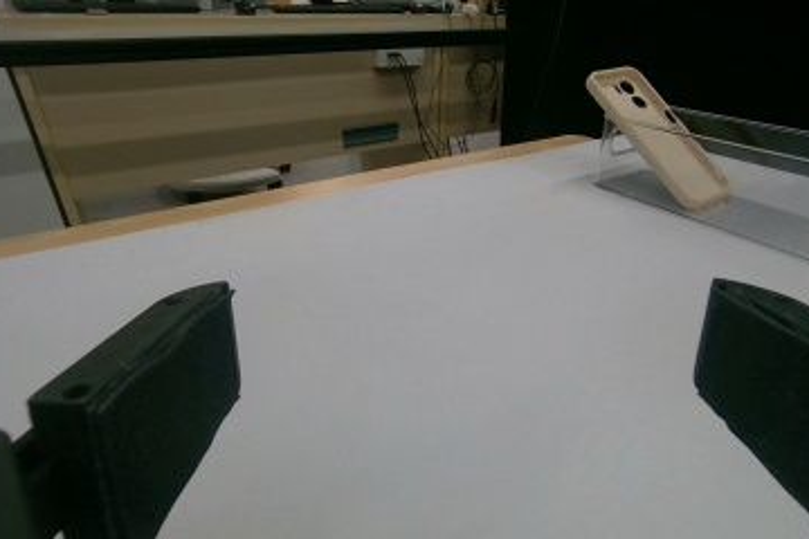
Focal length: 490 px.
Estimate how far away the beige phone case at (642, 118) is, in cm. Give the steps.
Real span ≈ 17.3 cm
Opposite edges: (602, 70), (712, 203)
Apparent span = sqrt((712 - 602)^2 + (203 - 70)^2) = 173 px
Depth = focal length * real span / apparent span = 490 * 17.3 / 173 = 49.0 cm
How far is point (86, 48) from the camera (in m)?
0.89
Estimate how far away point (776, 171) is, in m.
0.45
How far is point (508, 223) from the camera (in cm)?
42.2
